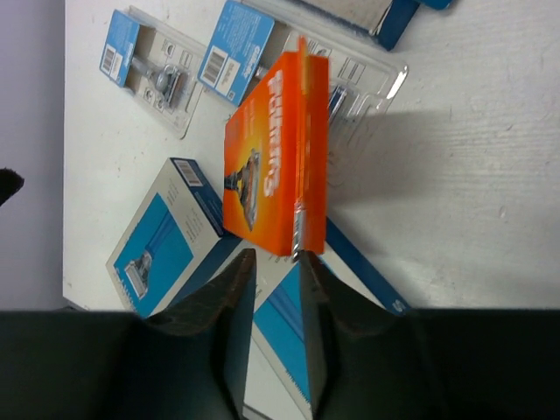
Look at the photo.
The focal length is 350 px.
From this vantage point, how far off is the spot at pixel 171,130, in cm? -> About 41 centimeters from the camera.
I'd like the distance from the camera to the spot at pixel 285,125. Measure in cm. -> It's 17 centimeters away.
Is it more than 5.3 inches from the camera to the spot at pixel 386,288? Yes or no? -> Yes
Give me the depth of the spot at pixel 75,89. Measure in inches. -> The depth is 22 inches.
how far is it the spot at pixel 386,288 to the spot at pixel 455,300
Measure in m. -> I'd say 0.04 meters.
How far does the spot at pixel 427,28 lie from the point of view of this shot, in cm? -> The spot at pixel 427,28 sits about 23 centimeters away.
